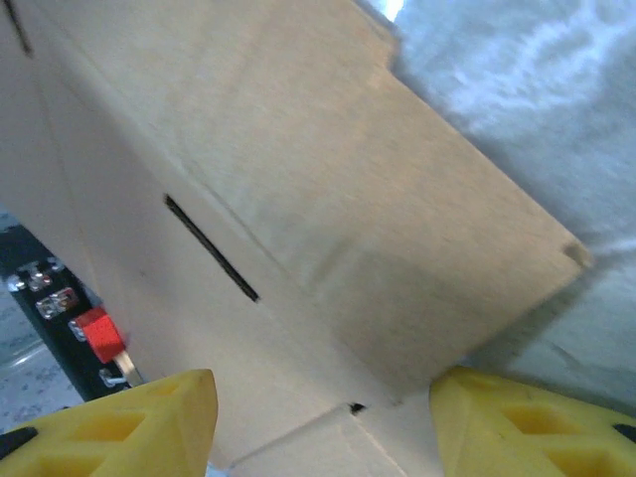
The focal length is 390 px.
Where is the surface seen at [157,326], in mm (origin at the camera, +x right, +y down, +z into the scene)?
(-124, 67, 296)

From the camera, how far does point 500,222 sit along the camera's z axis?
68 mm

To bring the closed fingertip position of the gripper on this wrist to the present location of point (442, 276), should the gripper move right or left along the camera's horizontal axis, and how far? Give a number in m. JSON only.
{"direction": "right", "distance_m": 0.025}

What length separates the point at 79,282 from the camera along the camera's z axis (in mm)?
511

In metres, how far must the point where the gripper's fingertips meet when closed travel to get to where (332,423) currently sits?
0.079

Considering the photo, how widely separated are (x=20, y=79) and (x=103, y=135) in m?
0.096

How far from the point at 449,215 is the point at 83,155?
21.1 centimetres

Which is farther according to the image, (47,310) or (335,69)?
(47,310)

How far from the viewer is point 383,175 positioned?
8.0 centimetres

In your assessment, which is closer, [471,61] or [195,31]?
[471,61]

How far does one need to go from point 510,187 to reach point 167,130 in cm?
11.2

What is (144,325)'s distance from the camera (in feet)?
1.075

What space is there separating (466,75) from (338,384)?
0.363 ft

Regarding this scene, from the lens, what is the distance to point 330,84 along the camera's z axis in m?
0.079

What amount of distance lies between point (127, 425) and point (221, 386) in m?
0.192

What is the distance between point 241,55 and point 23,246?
0.584 metres

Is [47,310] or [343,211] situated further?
[47,310]

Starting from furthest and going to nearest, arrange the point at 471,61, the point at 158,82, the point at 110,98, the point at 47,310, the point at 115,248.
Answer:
the point at 47,310
the point at 115,248
the point at 110,98
the point at 158,82
the point at 471,61

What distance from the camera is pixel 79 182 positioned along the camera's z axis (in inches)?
9.66

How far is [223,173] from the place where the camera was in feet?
0.398

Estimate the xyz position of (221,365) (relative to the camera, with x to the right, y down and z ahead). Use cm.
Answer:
(-5.8, 7.5, 23.0)

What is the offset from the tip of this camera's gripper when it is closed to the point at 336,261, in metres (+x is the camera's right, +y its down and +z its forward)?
(0.003, -0.029, 0.010)

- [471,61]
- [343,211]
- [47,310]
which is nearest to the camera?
[471,61]

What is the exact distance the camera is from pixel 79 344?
52.7 cm

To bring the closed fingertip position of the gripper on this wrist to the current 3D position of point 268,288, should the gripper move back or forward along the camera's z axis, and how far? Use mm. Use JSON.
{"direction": "forward", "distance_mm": 46}

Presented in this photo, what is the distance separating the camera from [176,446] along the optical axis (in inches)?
2.79

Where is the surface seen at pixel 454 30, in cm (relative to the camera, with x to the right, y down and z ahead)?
(2.1, -3.3, 6.0)
